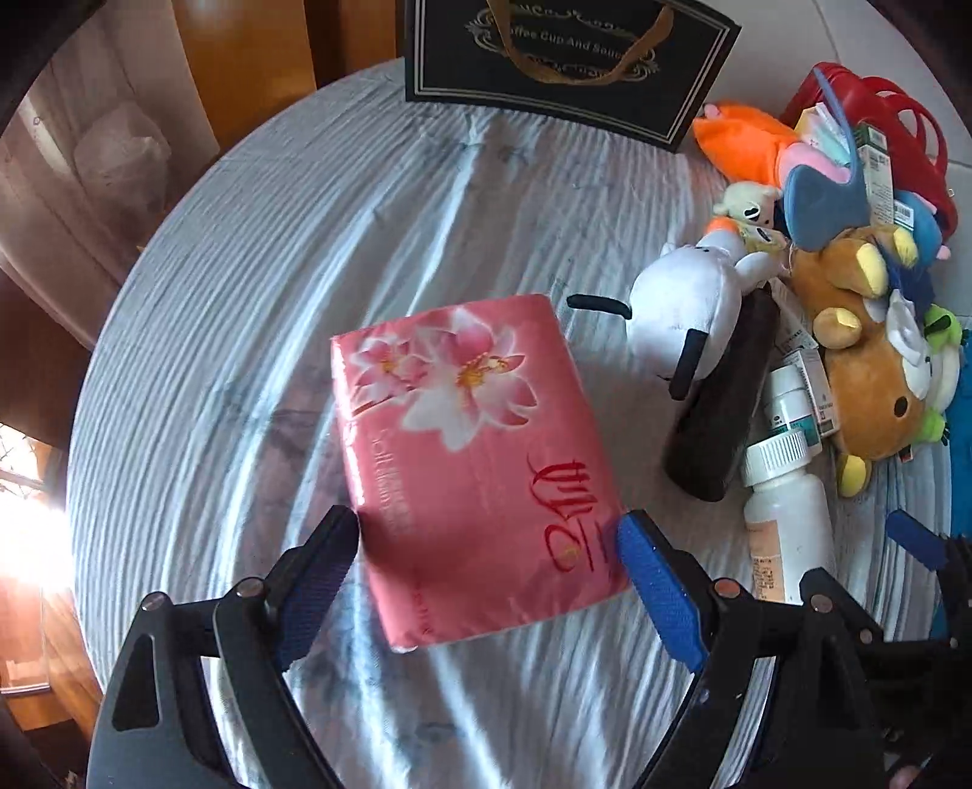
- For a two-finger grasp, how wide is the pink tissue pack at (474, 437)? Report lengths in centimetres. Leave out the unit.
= 8.3
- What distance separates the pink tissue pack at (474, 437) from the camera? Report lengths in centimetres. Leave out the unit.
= 11.6
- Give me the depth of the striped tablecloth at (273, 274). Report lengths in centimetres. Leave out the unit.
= 19.0
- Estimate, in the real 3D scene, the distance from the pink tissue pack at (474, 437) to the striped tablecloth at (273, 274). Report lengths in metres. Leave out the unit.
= 0.171
